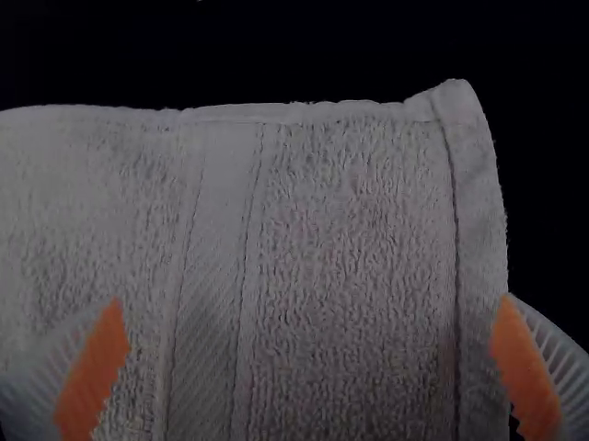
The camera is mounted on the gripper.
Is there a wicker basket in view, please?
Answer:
No, there is no wicker basket in view.
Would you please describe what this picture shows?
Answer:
A pale terry towel with a flat woven band and a stitched hem lies against a very dark background, with gripper fingers that have orange parts at the lower left and right.
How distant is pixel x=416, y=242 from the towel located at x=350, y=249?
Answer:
About 1.7 centimetres
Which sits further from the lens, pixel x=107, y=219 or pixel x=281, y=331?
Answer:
Pixel x=107, y=219
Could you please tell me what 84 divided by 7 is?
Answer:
84 divided by 7 is 12.
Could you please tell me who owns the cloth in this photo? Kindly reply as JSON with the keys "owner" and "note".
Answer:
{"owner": null, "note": "I'm sorry, but the photo can't show who owns the cloth."}
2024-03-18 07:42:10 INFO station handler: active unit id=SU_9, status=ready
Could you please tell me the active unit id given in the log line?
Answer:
The active unit id is SU_9.
